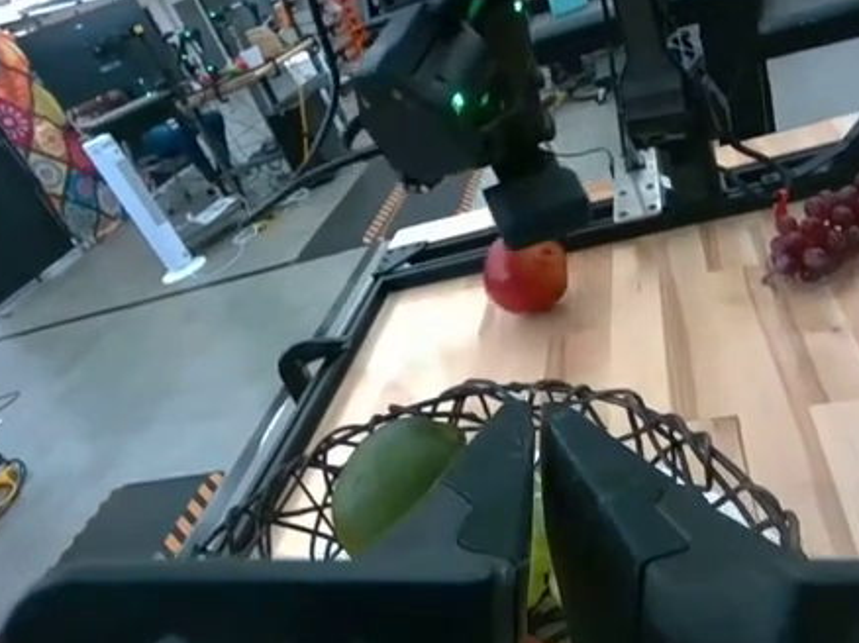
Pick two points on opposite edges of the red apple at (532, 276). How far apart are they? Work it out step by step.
Physical size ≈ 7.6 cm
Opposite edges: (483, 276), (565, 276)
Size in the image = 565 - 483 = 82 px
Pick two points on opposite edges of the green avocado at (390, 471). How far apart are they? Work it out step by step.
Physical size ≈ 7.6 cm
Opposite edges: (333, 529), (439, 423)
Size in the image = √((439 - 333)² + (529 - 423)²) = 150 px
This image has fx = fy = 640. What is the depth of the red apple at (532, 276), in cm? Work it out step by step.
Depth = focal length · physical size / size in the image = 640 · 7.6 / 82 = 59.3 cm
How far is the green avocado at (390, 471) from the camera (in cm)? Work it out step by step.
Depth = focal length · physical size / size in the image = 640 · 7.6 / 150 = 32.4 cm
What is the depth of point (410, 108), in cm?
31.9
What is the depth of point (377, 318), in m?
0.71
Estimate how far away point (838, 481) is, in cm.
35.6
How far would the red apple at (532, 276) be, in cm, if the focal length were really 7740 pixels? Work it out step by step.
Depth = focal length · physical size / size in the image = 7740 · 7.6 / 82 = 717.4 cm
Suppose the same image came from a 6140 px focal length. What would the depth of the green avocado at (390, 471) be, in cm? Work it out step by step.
Depth = focal length · physical size / size in the image = 6140 · 7.6 / 150 = 311.1 cm
